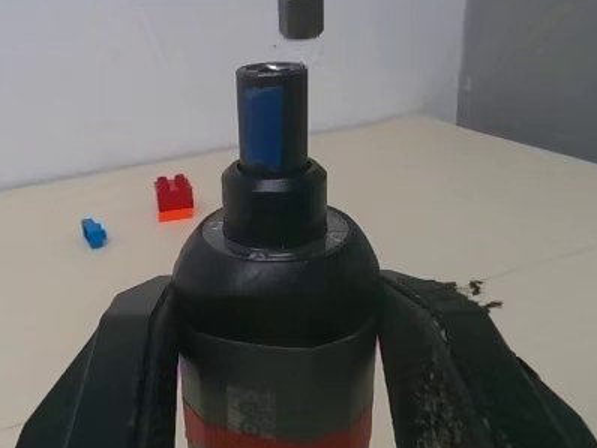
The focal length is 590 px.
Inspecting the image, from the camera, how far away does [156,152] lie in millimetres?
667

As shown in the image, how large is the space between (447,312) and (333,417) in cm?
2.6

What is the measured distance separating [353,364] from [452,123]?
826mm

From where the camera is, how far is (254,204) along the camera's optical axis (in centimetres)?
8.4

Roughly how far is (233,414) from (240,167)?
0.037 m

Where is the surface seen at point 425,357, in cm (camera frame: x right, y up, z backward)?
(1.6, -1.7, -7.7)

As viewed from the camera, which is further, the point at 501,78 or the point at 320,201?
the point at 501,78

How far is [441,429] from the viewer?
0.071 metres

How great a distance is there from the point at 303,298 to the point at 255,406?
0.061 feet

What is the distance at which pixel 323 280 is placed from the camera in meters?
0.084

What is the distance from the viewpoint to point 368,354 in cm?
9.2

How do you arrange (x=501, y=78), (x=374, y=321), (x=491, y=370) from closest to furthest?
1. (x=491, y=370)
2. (x=374, y=321)
3. (x=501, y=78)

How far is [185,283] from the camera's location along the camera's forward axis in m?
0.087

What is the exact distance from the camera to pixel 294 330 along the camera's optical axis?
3.24 inches

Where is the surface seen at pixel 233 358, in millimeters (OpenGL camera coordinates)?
(-10, -20, -85)

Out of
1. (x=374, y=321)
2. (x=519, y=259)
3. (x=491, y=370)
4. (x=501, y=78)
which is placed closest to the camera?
(x=491, y=370)

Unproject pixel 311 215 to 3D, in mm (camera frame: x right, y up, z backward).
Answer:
(2, 1, -86)

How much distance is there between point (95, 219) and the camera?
0.511 meters

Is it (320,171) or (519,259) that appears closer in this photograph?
(320,171)

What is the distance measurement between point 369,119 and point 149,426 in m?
0.768

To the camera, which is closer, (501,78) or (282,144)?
(282,144)

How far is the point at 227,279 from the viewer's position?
83mm

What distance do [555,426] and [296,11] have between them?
2.28 inches
